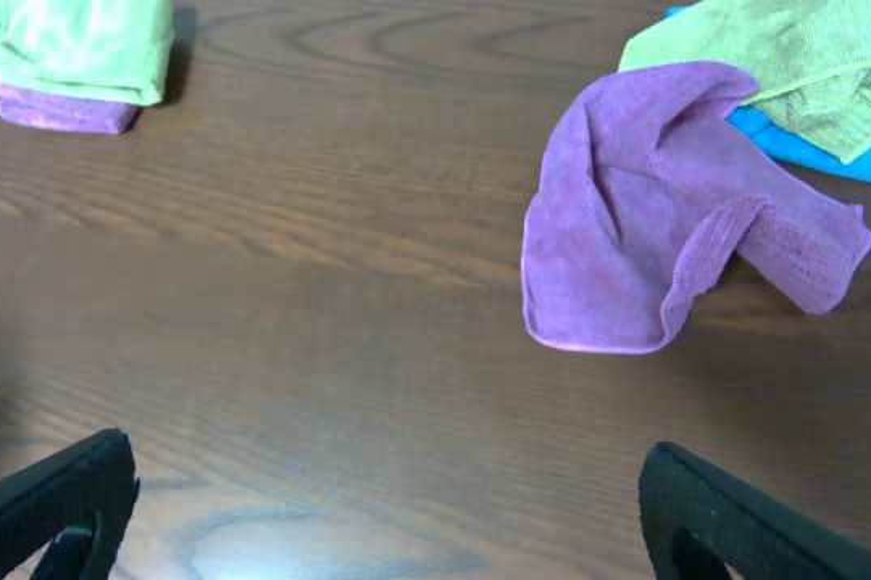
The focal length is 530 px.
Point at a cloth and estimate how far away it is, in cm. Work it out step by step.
Position in the image: (637, 137)
Edge pixels: (652, 69), (702, 292)
Apparent size = sqrt((702 - 652)^2 + (292 - 69)^2) = 229 px
True size: about 15.6 cm
Depth = focal length * true size / apparent size = 530 * 15.6 / 229 = 36.1 cm
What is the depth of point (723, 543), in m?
0.073
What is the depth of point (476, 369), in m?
0.367
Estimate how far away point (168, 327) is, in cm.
42.5
